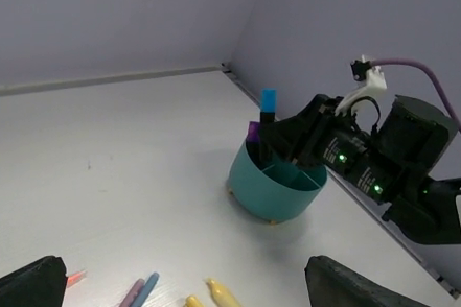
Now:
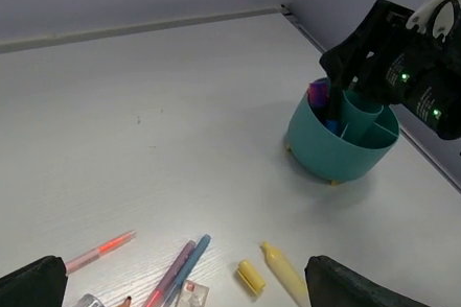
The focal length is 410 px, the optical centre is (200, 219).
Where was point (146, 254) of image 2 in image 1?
[97, 292]
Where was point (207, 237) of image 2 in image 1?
[156, 275]
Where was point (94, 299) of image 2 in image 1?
out of view
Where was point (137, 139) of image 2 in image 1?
[87, 184]
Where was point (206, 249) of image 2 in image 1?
[155, 286]
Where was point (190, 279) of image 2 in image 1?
out of view
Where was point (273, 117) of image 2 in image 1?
[216, 163]
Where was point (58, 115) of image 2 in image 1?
[9, 161]
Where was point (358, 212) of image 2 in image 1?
[295, 249]
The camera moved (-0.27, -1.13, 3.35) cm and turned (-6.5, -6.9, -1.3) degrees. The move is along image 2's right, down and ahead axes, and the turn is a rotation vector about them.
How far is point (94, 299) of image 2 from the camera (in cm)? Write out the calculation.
Match in image 1: out of view, so can't triangulate
Depth by eye ≈ 41.4 cm
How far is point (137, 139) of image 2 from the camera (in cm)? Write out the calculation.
Match in image 1: (87, 184)
Lens distortion: small
With the camera's turn undone = (87, 184) rotated by (6.5, 6.9, 1.3) degrees = (139, 136)
Disparity in y = 136 - 139 = -3 px, too small to triangulate
Depth by eye ≈ 57.5 cm
